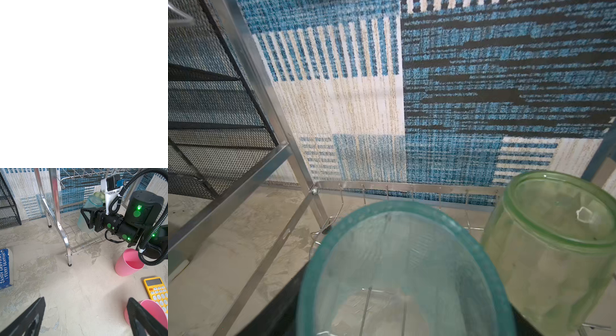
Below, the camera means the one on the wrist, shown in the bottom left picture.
<question>How far are the gripper fingertips from the teal cup at (92, 203)? I need it in inches.</question>
<answer>12.6</answer>
